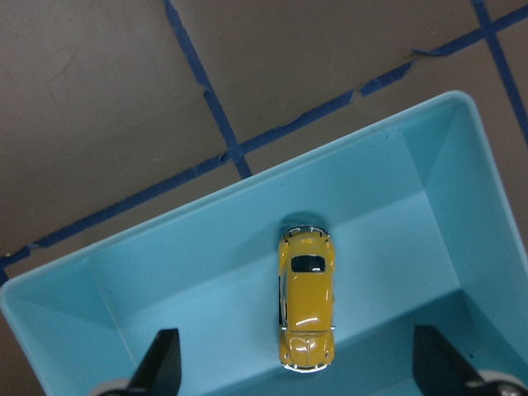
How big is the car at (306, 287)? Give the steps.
Physical span: about 12.1 cm
Endpoints: (306, 225), (306, 372)
Apparent span = 372 - 225 = 147 px
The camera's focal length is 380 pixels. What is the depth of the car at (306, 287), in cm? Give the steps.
Depth = focal length * physical span / apparent span = 380 * 12.1 / 147 = 31.3 cm
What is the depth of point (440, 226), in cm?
33.2
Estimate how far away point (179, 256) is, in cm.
33.8
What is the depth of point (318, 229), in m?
0.328
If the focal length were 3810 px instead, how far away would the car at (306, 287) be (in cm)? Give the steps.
Depth = focal length * physical span / apparent span = 3810 * 12.1 / 147 = 313.6 cm
